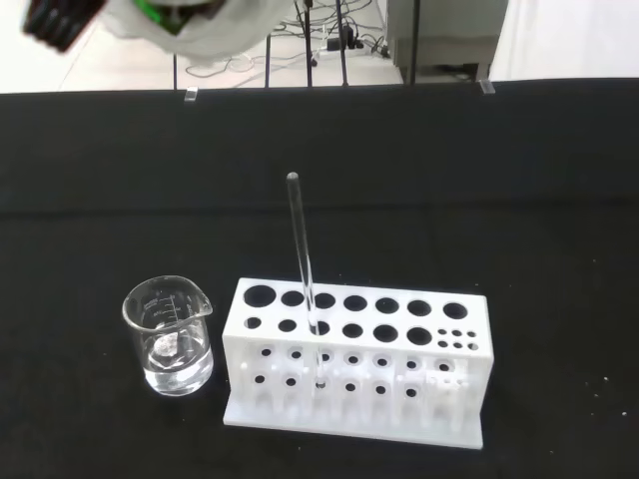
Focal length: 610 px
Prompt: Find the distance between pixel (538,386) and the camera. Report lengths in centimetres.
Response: 58

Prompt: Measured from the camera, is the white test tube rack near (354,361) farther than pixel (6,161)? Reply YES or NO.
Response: NO

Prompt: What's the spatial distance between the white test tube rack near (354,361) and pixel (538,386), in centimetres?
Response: 19

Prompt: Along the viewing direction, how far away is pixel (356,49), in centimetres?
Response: 276

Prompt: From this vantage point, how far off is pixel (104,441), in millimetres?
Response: 543

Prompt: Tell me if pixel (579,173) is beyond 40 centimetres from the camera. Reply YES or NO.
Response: YES

